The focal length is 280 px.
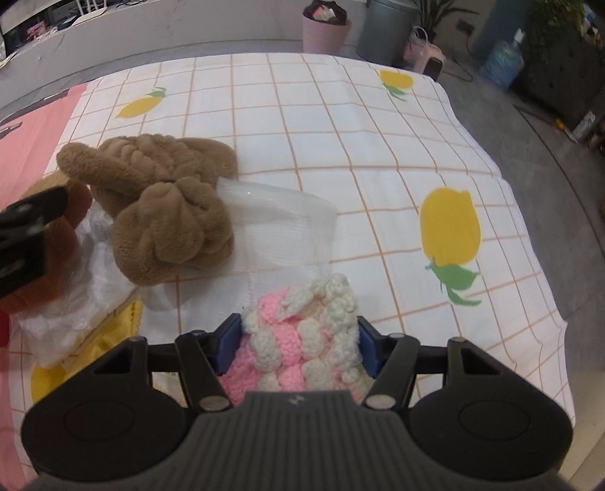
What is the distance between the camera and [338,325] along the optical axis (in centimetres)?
12.1

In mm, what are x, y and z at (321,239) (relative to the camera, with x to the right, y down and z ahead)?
(15, -10, 200)

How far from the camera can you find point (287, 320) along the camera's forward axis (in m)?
0.12

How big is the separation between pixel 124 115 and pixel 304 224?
0.24m

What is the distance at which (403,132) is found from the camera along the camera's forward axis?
0.27 metres

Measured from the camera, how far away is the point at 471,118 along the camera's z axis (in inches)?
42.47

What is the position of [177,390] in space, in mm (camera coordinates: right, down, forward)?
(-66, 74, 130)

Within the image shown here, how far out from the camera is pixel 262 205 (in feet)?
0.68

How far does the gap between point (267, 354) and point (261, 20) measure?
4.938ft

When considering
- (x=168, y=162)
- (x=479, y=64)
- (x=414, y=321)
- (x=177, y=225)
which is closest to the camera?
(x=177, y=225)

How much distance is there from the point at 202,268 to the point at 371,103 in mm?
258

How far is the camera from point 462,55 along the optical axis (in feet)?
4.79

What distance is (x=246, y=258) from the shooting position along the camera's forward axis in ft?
0.61

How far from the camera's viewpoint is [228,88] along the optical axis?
0.879ft

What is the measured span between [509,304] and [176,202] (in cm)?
26.9

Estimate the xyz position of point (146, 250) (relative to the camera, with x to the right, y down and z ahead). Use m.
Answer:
(-0.079, -0.002, 0.131)

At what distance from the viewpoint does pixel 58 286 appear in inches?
5.06

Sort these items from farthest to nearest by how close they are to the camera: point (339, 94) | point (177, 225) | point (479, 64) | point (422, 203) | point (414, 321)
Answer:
point (479, 64), point (339, 94), point (422, 203), point (414, 321), point (177, 225)

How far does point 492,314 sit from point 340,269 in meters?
0.14

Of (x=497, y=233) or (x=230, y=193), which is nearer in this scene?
(x=230, y=193)

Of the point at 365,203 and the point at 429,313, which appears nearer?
the point at 429,313

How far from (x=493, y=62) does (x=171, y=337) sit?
2389mm
